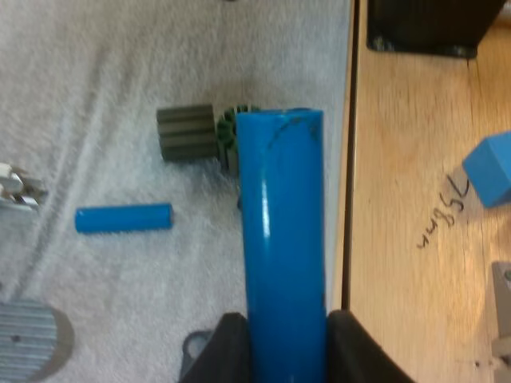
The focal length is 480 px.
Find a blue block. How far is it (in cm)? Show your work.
Position in the image: (489, 167)
Edges: (486, 137), (486, 207)
Apparent size = 207 − 137 = 70 px
Real size ≈ 5.2 cm
Distance = focal length × real size ÷ apparent size = 480 × 5.2 ÷ 70 = 35.7 cm
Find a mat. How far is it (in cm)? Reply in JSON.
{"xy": [120, 275], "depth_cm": 33.4}
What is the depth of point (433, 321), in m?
0.328
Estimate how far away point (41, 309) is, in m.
0.296
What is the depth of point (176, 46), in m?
0.411
